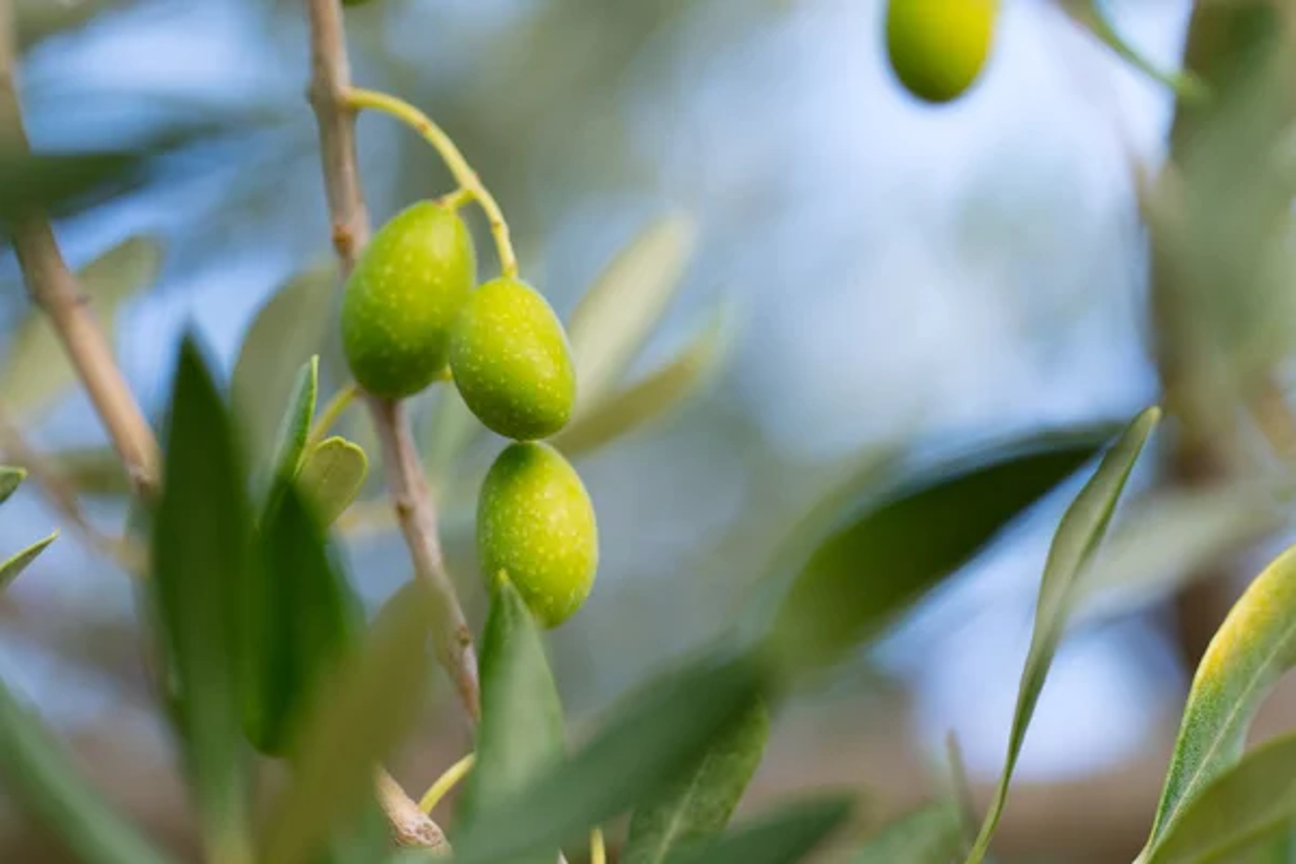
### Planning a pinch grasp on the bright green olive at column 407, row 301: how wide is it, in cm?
1.3cm or so.

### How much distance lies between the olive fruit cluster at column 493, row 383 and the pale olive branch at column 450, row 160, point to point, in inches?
Close to 1.4in.

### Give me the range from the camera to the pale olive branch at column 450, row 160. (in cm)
Maybe 31.1cm.

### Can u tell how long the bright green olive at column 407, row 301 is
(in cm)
Maybe 2.2cm.

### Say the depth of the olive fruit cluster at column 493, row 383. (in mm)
289mm or so.

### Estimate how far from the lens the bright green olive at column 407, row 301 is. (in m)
I'd estimate 0.299m.

